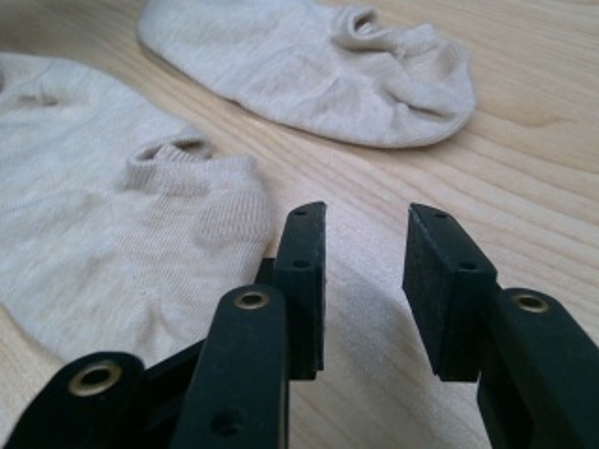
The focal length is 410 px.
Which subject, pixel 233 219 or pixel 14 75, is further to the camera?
pixel 14 75

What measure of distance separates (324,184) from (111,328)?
0.080 meters

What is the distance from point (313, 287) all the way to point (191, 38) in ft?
0.575

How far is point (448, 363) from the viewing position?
76mm

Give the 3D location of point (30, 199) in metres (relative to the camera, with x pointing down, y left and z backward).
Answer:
(-0.009, 0.097, -0.156)

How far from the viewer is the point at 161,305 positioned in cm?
12.5

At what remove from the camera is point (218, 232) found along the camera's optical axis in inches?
5.35

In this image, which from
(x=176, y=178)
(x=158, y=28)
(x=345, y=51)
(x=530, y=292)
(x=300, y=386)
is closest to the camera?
(x=530, y=292)

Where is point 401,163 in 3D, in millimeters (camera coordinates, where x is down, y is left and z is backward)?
(-22, -37, -145)

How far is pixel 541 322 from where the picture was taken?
0.200 ft

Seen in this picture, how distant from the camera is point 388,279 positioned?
12.0 cm

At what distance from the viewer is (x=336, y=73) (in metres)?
0.178

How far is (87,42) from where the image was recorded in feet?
0.703

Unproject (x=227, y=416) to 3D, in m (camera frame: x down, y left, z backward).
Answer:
(0.023, 0.008, -0.049)

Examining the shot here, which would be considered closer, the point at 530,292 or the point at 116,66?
the point at 530,292

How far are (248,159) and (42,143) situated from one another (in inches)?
3.56

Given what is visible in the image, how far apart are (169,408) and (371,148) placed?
0.114 metres

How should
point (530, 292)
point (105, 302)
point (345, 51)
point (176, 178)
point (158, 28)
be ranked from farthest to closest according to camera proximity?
point (158, 28) → point (345, 51) → point (176, 178) → point (105, 302) → point (530, 292)

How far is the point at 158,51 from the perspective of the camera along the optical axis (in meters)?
0.202

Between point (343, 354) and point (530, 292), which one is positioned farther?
point (343, 354)

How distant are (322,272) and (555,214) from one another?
0.091m

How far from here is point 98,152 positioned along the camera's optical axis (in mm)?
166

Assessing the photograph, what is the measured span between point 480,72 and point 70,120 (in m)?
0.176
